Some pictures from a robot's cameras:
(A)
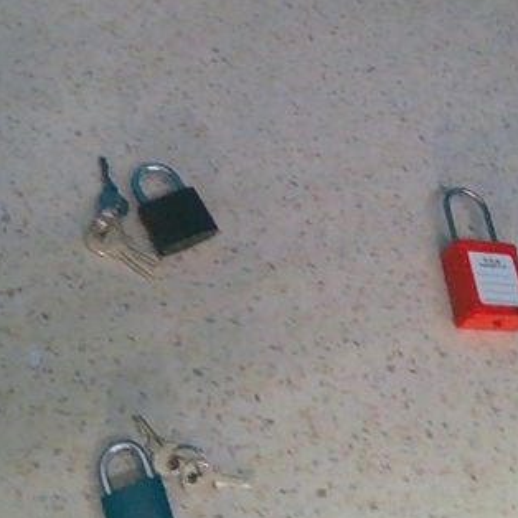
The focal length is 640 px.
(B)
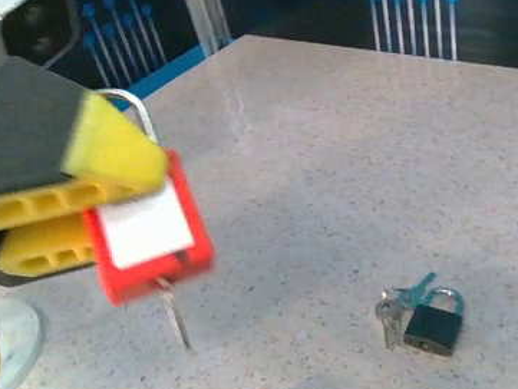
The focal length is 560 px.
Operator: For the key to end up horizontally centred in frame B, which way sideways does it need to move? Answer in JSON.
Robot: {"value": "left"}
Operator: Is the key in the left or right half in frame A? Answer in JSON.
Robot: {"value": "left"}
